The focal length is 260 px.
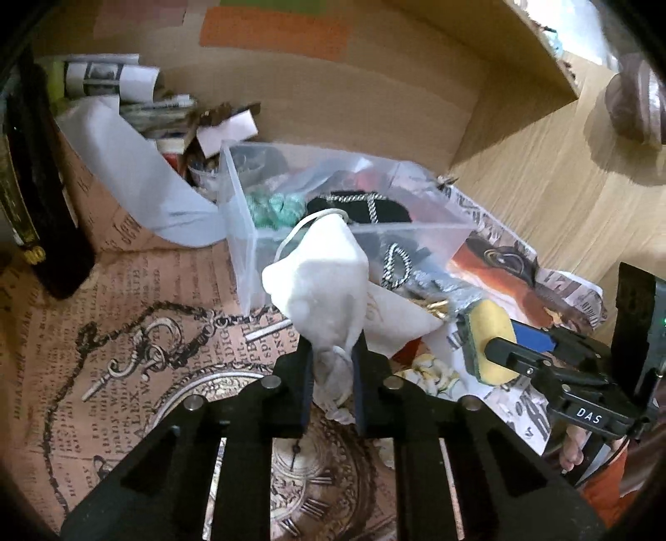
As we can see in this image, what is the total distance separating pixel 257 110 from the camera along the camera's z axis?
11.64 inches

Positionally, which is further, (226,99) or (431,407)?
(226,99)

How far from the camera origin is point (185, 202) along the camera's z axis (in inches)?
9.53

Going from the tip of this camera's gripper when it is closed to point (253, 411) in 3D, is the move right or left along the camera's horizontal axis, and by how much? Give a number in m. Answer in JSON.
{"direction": "left", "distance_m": 0.022}

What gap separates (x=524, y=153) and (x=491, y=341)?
0.395 metres

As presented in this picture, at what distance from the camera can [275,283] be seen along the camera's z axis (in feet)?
0.394

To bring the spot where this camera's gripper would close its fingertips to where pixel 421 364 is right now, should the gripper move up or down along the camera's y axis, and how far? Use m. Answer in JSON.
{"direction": "down", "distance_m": 0.033}

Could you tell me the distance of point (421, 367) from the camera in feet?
0.527

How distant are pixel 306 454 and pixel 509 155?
0.534 meters

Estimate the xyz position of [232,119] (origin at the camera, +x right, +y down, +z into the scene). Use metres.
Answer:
(-0.120, -0.178, 0.251)

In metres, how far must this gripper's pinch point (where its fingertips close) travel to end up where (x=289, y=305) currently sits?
0.037

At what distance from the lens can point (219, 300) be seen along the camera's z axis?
0.187 m

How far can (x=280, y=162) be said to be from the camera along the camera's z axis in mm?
275

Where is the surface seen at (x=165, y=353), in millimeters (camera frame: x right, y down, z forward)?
(-114, 58, 141)

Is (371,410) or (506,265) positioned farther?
(506,265)

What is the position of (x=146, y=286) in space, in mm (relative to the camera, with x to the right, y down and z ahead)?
(-156, 15, 172)

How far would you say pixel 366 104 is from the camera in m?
0.357

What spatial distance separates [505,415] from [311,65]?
476 millimetres

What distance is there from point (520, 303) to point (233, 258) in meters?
0.346

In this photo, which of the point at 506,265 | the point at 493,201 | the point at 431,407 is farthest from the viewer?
the point at 493,201

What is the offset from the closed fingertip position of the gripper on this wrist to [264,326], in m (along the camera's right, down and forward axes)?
(-0.051, 0.008, 0.052)

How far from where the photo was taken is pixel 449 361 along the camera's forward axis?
0.639 feet

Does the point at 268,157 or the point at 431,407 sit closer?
the point at 431,407

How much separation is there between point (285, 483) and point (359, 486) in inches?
1.66

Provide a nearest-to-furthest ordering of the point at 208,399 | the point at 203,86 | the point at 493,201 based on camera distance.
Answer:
1. the point at 208,399
2. the point at 203,86
3. the point at 493,201

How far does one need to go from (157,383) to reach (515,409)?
0.286m

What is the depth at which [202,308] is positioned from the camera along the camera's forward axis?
0.578ft
